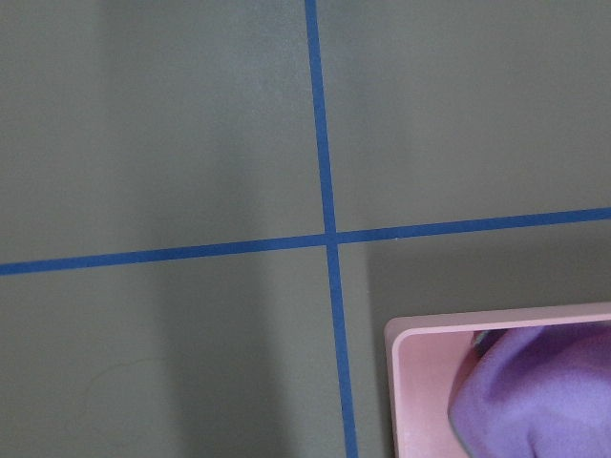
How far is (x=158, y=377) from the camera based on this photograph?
0.38 meters

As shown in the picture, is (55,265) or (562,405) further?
(55,265)

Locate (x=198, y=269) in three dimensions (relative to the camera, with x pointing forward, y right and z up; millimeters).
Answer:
(388, -95, -37)

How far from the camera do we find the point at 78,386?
0.39m

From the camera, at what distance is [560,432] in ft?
1.10

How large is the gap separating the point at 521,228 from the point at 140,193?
1.101ft

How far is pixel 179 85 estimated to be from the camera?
397 mm

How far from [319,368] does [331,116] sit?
22.1 centimetres

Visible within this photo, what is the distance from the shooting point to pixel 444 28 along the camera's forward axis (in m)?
0.39

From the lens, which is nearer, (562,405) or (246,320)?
(562,405)

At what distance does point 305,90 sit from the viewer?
0.39m

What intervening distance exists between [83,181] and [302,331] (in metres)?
0.24

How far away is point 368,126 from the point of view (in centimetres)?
39.1

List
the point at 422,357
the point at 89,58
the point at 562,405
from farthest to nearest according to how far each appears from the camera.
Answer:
the point at 89,58 → the point at 422,357 → the point at 562,405

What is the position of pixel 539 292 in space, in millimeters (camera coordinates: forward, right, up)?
(380, 201, -56)

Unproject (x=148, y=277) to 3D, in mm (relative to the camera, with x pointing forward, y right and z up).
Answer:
(389, -139, -44)

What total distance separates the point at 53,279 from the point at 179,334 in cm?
12.2

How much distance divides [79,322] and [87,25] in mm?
269

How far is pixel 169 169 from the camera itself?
0.39 m

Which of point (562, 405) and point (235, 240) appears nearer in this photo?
point (562, 405)

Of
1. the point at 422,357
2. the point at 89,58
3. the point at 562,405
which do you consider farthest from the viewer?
the point at 89,58

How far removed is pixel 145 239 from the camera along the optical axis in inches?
15.38

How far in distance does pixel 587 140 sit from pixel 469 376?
0.752 feet
